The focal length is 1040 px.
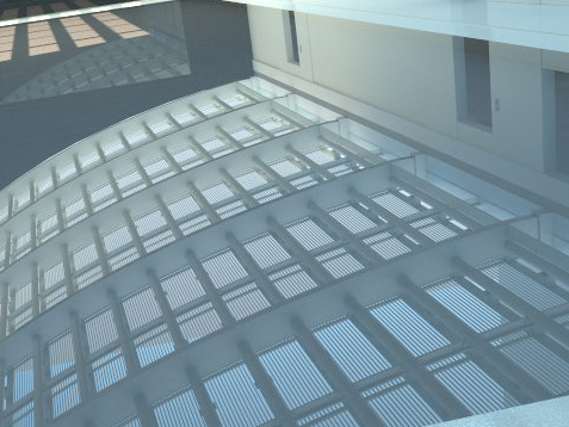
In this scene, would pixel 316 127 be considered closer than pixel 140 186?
No

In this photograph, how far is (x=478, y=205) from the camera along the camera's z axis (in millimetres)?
6194

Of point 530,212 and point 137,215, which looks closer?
point 530,212

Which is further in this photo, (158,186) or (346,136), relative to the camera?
(346,136)

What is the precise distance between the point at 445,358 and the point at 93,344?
1.64 meters

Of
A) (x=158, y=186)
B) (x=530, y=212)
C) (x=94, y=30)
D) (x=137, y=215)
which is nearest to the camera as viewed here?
(x=530, y=212)

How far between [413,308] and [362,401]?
0.97m

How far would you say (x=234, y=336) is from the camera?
4571 mm

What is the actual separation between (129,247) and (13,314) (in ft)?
3.71

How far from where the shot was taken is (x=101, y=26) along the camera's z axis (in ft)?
91.8

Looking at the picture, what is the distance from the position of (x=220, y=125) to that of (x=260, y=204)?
341 cm

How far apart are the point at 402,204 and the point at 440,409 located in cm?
293

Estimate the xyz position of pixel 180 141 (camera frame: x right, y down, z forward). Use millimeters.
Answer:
(-945, -641, 9636)

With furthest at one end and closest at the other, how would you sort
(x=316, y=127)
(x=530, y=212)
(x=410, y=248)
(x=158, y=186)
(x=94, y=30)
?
(x=94, y=30), (x=316, y=127), (x=158, y=186), (x=530, y=212), (x=410, y=248)

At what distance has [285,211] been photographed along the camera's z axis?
664 cm

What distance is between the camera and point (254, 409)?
380 centimetres

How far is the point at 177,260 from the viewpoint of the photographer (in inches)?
231

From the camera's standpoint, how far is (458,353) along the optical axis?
4086 mm

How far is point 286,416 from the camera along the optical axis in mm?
3705

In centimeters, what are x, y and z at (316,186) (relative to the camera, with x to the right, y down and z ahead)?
(22, -17, 720)

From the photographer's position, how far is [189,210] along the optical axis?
6994 mm

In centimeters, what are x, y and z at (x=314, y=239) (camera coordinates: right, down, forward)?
(17, 15, 594)

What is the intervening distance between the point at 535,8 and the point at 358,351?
1347cm
